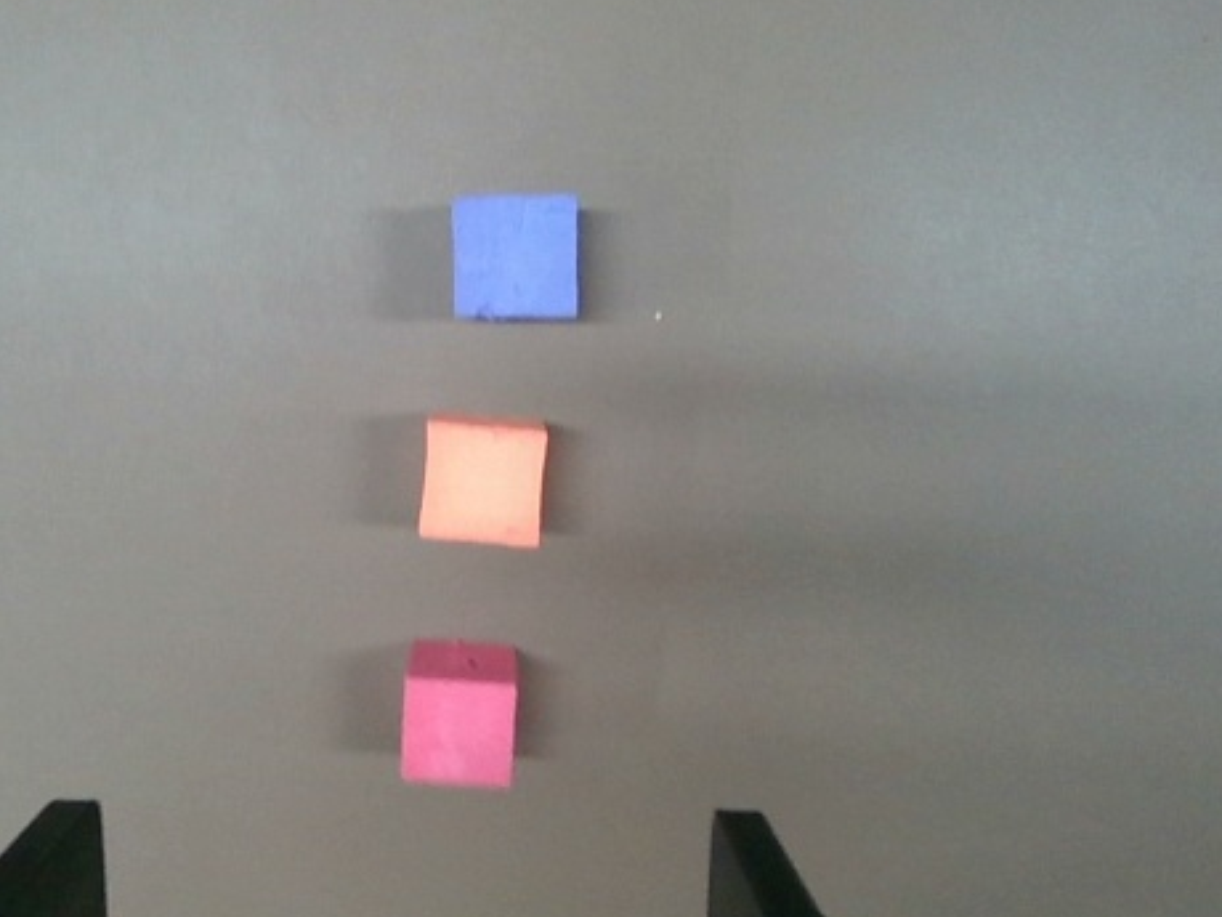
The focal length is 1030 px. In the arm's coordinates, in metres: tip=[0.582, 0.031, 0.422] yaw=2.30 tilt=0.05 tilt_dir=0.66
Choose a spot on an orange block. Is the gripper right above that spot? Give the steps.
Orange block: pixel (484, 466)
Spot straight below the gripper: (456, 499)
Offset right in the picture ~ 0.015 m
Offset up in the picture ~ 0.016 m
Picture right, in the arm's axes = (cos(yaw), sin(yaw)) = (cos(2.30), sin(2.30)) = (-0.666, 0.746)
Picture up, in the arm's axes = (-sin(yaw), cos(yaw)) = (-0.746, -0.666)
Move = offset right * picture right + offset up * picture up = 0.015 * (-0.666, 0.746) + 0.016 * (-0.746, -0.666) = (-0.022, 0.001) m
New position = tip + move = (0.582, 0.031) + (-0.022, 0.001) = (0.560, 0.032) m
Distance to move = sqrt((-0.022)**2 + 0.001**2) = 0.022 m
Lined up (within 0.02 m)? 0.022 >= 0.02, so no
